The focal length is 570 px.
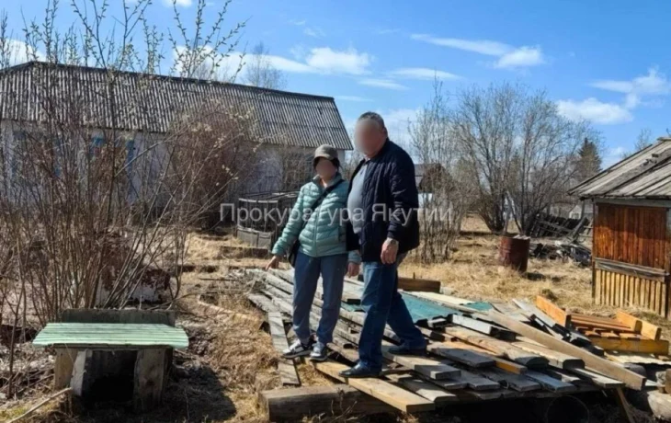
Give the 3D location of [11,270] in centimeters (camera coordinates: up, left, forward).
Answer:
(-49, 269, 473)

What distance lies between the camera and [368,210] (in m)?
4.05

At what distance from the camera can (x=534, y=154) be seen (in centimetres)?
2288

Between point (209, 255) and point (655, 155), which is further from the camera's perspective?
point (209, 255)

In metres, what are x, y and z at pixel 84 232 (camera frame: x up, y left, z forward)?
(-0.17, 2.03, 4.61)

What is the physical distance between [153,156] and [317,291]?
2393 mm

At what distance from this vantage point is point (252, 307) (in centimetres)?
729

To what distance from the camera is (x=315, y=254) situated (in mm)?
4547

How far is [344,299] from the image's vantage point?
593 cm

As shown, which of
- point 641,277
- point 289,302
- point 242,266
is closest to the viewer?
point 289,302

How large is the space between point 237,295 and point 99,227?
3.16m

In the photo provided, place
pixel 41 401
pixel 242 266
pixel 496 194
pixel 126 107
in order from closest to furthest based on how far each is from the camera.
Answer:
pixel 41 401
pixel 126 107
pixel 242 266
pixel 496 194

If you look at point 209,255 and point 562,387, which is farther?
point 209,255

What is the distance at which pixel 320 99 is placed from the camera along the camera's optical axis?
28.1 metres

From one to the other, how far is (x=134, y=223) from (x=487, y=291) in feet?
22.8

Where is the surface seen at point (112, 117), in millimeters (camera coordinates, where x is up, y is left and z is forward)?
(760, 1799, 4602)

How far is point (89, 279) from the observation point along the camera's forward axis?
4688 mm

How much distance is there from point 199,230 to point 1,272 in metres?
11.2

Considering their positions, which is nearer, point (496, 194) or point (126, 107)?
point (126, 107)

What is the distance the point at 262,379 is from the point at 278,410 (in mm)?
606

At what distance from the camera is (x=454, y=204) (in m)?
15.1

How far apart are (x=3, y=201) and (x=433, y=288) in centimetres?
509

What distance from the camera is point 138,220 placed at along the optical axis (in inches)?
207
